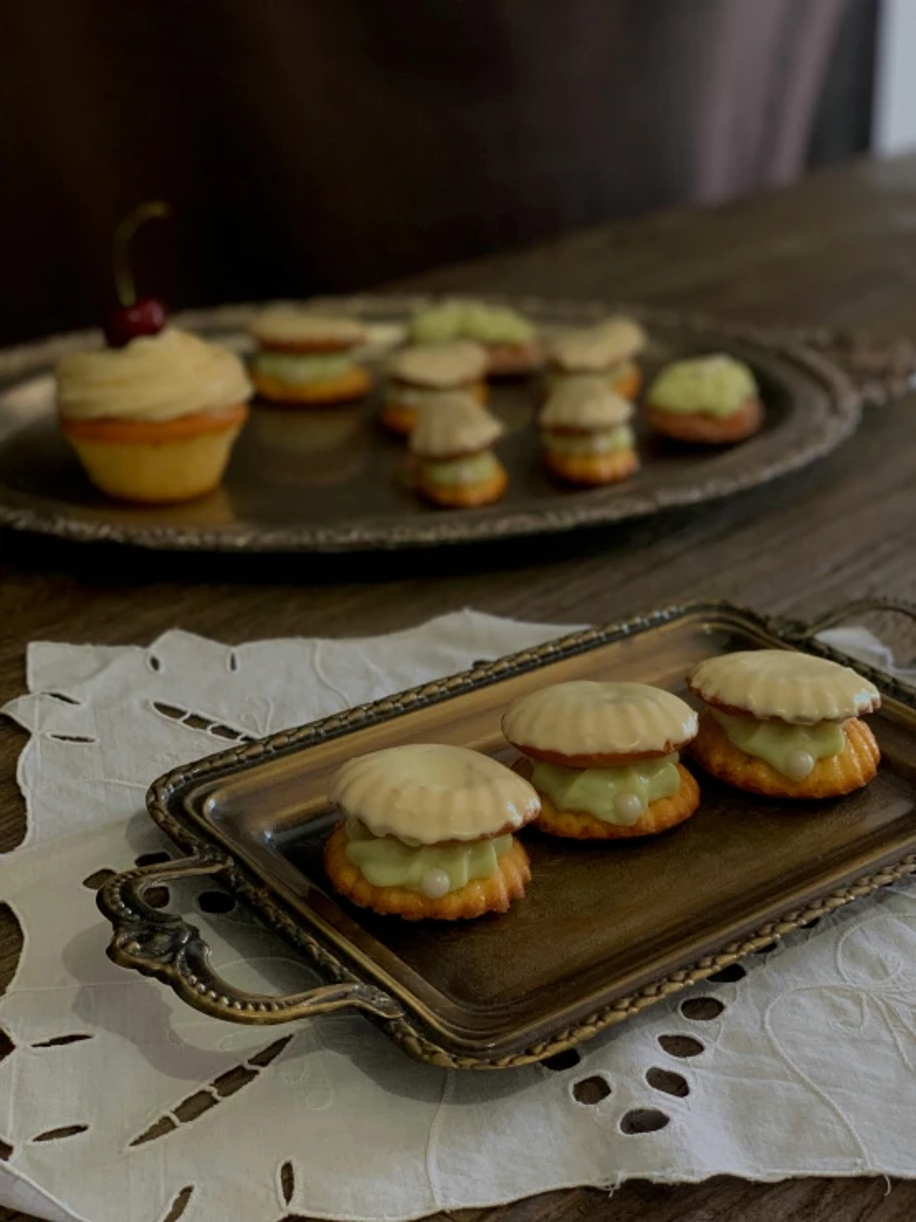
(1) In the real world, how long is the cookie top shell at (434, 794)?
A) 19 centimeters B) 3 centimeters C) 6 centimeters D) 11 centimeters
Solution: C
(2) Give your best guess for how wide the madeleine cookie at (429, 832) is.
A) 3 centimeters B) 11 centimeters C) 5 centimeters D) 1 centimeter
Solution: C
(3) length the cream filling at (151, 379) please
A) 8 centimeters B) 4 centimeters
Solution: A
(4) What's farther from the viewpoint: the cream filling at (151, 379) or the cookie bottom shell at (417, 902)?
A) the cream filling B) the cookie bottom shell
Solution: A
